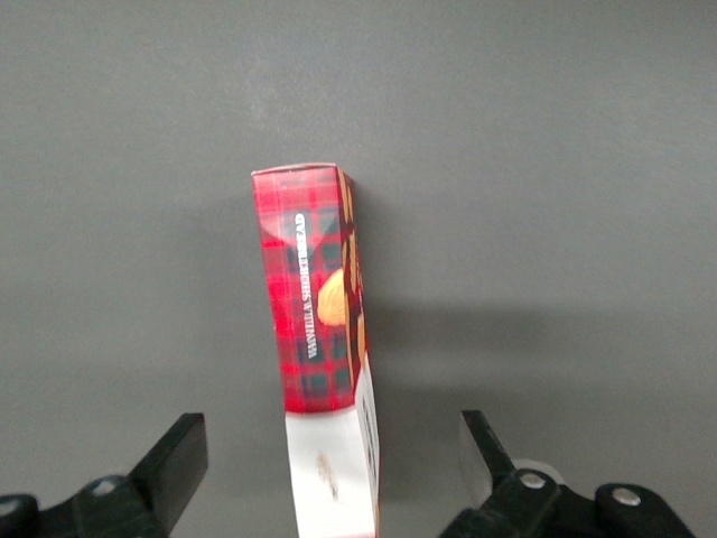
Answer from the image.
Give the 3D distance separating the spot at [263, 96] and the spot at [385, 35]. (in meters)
0.091 m
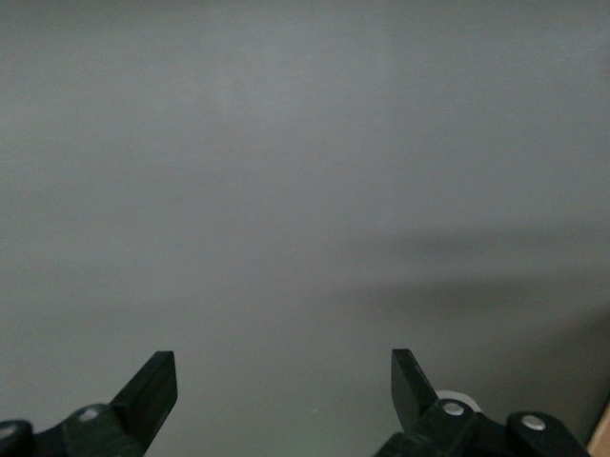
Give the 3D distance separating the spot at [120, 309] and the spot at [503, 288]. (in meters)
0.565 m
